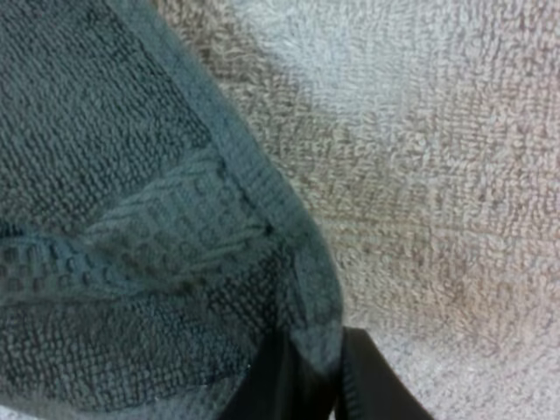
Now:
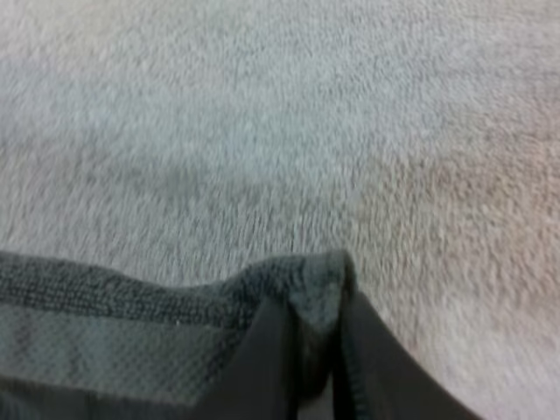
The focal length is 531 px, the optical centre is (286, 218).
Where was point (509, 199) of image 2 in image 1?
out of view
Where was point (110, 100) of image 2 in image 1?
out of view
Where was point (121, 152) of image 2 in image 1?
out of view
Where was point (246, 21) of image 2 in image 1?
out of view
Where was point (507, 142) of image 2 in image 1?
out of view
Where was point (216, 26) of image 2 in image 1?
out of view
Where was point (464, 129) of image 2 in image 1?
out of view
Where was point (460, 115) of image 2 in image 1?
out of view
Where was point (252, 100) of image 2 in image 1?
out of view
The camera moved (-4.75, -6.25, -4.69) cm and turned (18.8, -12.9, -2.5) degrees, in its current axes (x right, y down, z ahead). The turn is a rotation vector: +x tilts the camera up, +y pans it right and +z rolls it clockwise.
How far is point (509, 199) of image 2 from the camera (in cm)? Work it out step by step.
Match in image 1: out of view, so can't triangulate
Depth by eye ≈ 18.7 cm
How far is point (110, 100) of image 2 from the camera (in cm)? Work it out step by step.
Match in image 1: out of view, so can't triangulate
Depth by eye ≈ 24.3 cm
